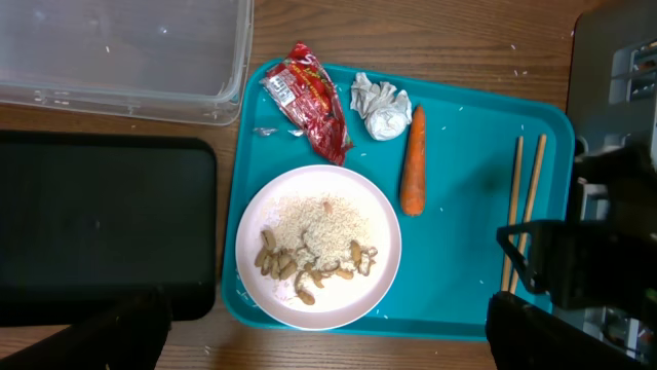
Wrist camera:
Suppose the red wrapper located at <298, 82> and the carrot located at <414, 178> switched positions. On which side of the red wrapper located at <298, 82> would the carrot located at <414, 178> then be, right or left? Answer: left
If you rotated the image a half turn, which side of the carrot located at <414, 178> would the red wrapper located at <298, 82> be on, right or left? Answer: right
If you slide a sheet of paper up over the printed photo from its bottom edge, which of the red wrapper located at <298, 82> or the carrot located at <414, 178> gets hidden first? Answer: the carrot
